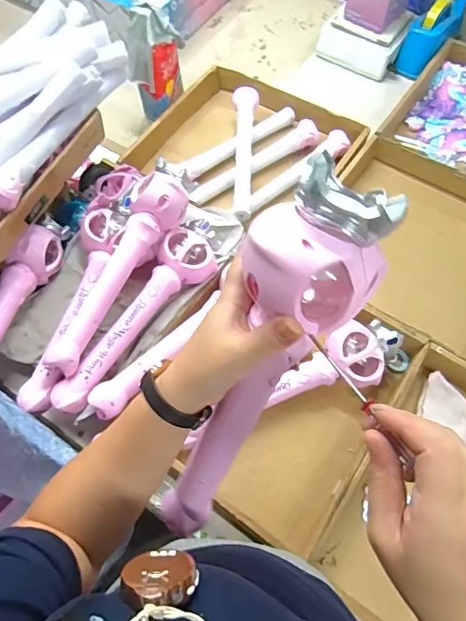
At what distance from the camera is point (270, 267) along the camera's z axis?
0.898 feet

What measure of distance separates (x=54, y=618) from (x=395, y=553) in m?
0.177

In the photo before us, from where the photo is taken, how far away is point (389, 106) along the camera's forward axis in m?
0.956

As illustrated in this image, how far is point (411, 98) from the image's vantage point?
944mm

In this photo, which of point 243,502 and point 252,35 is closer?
point 243,502

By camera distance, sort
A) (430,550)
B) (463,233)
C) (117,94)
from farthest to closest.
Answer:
(117,94)
(463,233)
(430,550)

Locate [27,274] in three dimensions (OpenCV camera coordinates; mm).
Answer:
(-318, -55, 700)

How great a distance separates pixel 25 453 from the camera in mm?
583

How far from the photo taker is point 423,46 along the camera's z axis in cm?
97.0

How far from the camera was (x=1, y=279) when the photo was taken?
69.6 centimetres

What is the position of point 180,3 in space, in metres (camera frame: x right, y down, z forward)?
(-0.121, -0.707, 1.040)

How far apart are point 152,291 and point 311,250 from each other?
46.6 centimetres

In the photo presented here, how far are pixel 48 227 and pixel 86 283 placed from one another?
0.127 m

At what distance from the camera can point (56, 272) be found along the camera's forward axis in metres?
0.746

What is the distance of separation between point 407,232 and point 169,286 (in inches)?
18.12

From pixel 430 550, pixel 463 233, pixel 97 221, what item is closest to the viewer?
pixel 430 550

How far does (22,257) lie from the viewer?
0.698 metres

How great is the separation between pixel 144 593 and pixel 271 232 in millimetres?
221

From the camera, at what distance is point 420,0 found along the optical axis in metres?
1.092

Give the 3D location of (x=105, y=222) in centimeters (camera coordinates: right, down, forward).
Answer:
(-20.7, -14.4, 73.8)

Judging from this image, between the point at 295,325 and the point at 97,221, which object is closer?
the point at 295,325

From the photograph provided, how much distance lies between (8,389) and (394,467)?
666 millimetres

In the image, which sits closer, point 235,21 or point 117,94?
point 117,94
